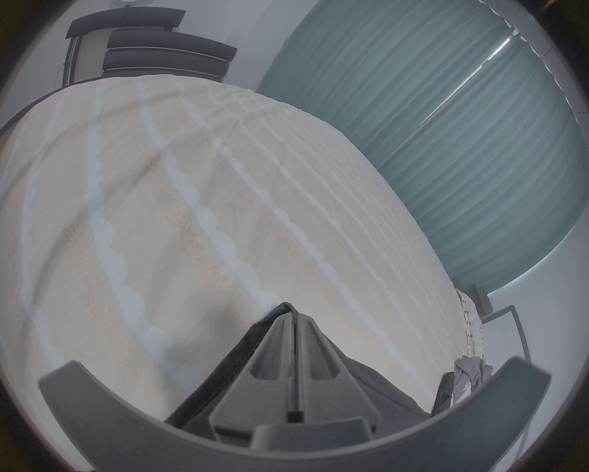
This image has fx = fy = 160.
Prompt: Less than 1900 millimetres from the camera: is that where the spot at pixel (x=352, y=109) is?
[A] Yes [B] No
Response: [A]

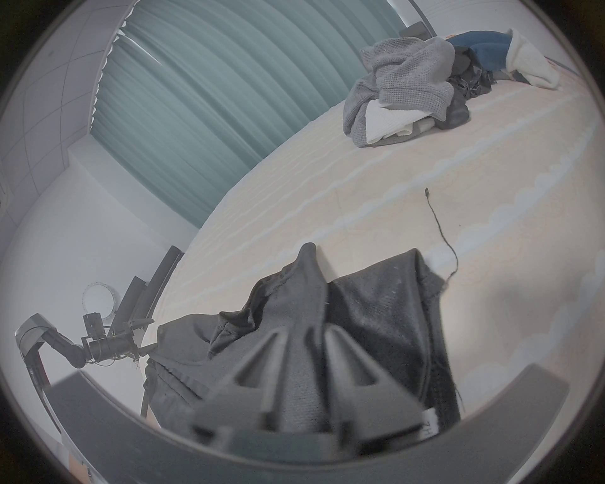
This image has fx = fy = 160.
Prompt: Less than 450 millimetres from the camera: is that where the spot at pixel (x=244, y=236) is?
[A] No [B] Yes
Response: [B]

